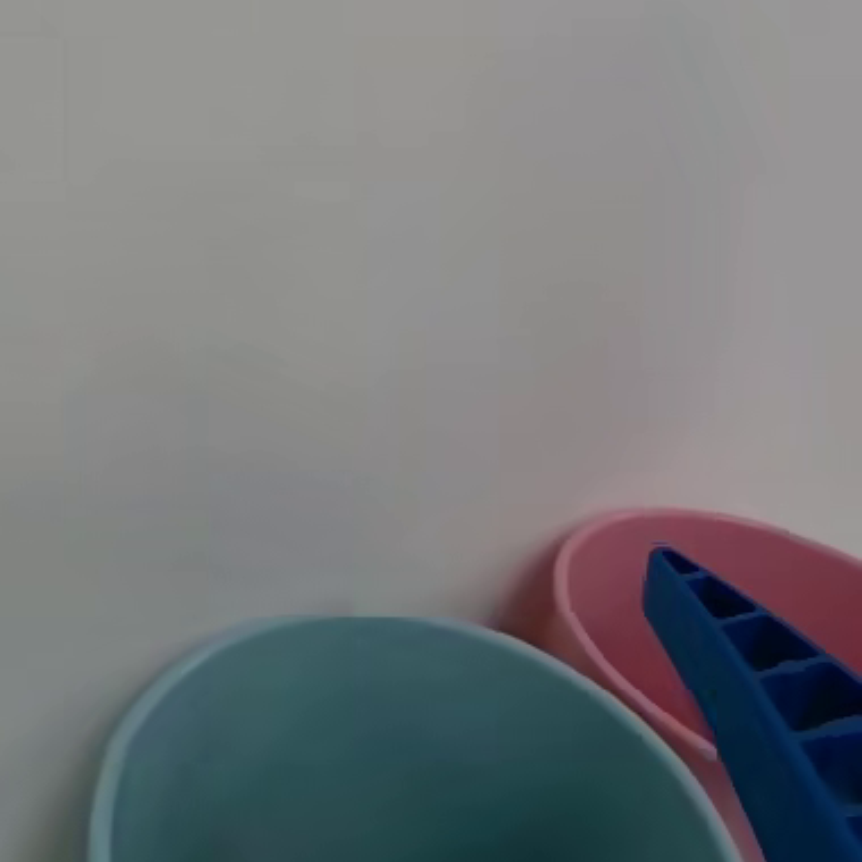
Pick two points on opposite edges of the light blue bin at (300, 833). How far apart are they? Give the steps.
Physical span ≈ 16.0 cm
Opposite edges: (91, 835), (724, 835)
Apparent span = 724 - 91 = 633 px
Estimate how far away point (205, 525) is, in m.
0.263
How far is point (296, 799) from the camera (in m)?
0.292
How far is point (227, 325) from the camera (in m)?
0.244
